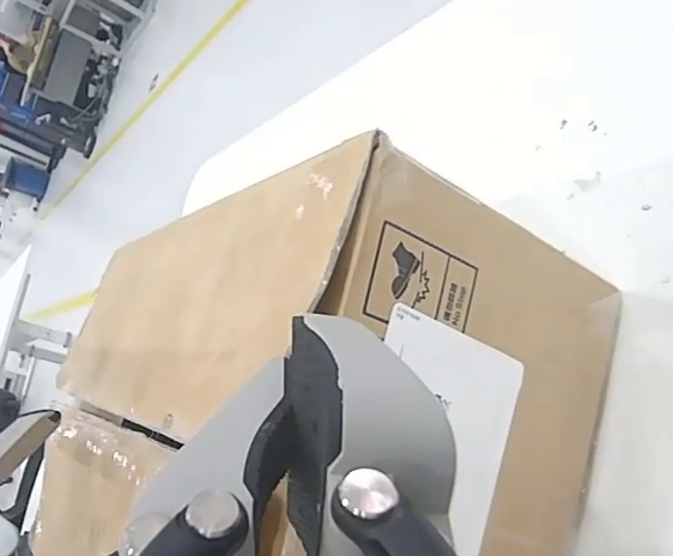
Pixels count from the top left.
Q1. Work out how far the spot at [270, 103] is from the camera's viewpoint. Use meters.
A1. 2.374 meters

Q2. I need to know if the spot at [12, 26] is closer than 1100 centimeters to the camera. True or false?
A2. true

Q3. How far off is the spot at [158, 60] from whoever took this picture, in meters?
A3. 4.133 meters

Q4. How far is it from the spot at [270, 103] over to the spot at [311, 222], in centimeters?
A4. 231.4 centimeters

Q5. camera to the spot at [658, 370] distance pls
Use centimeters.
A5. 25.5 centimeters

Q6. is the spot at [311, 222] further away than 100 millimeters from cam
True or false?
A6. true

